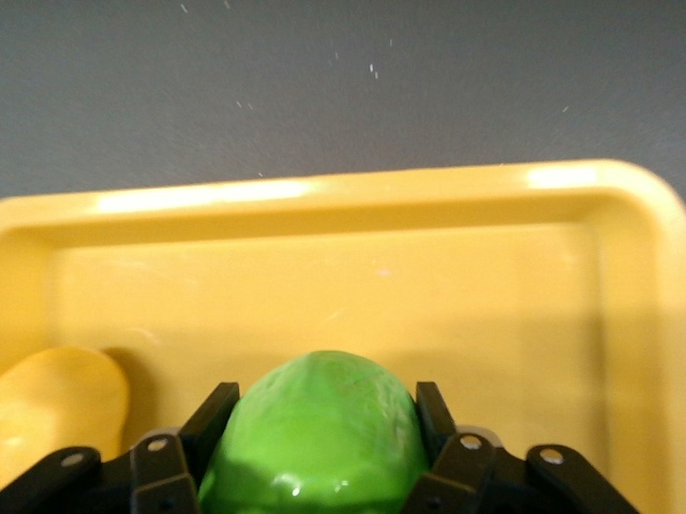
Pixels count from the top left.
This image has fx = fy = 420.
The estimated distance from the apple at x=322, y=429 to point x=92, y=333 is 6.5 in.
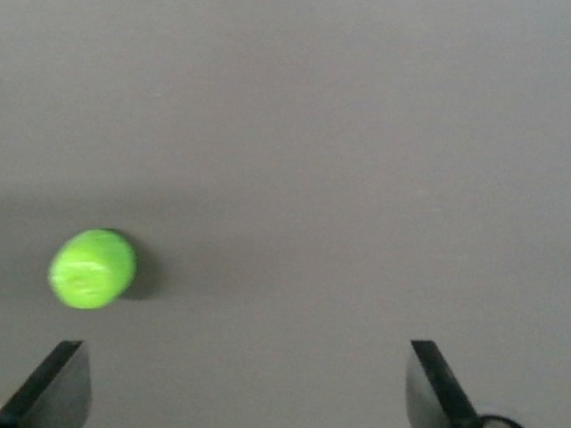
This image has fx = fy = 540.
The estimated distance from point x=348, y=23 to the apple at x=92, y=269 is 13.7 in.
